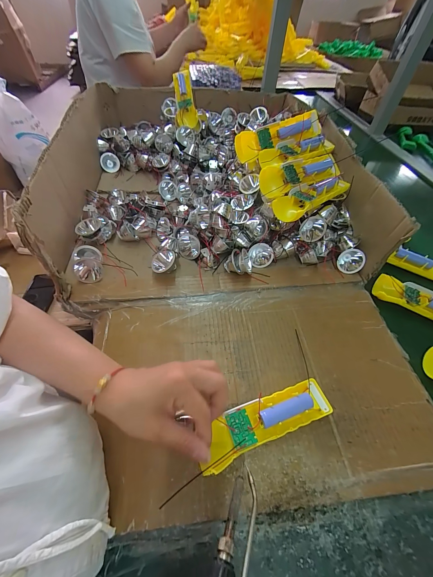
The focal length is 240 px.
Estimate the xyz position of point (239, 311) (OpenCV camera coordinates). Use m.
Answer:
(0.036, 0.036, 0.372)

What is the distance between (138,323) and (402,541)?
14.61 inches

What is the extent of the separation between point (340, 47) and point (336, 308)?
1433 millimetres

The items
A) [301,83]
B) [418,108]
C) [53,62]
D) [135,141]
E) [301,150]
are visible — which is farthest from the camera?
[53,62]

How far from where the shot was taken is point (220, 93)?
22.13 inches

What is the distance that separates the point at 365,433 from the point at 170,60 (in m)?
0.949

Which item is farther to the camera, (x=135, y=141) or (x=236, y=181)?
(x=135, y=141)

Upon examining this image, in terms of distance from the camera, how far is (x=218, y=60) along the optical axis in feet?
3.028

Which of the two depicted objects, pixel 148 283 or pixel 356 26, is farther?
pixel 356 26

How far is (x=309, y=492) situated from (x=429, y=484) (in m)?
0.121

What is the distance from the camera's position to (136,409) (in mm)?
207

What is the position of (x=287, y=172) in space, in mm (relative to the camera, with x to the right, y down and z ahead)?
(110, -180, 369)

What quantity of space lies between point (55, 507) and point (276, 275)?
0.368 m

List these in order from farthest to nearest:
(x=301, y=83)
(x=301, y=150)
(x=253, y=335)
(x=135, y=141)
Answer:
(x=301, y=83) > (x=135, y=141) > (x=301, y=150) > (x=253, y=335)

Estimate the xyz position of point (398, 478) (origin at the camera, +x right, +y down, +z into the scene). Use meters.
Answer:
(0.187, 0.196, 0.244)

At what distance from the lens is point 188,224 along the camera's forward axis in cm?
42.3

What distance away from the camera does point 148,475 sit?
25.2 cm

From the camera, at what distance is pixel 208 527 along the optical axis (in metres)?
0.231

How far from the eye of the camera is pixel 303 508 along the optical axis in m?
0.236

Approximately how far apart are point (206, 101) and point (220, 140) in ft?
0.319

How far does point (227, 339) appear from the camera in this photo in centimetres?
34.4

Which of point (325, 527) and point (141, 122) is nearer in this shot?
point (325, 527)

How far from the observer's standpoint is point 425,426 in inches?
10.64
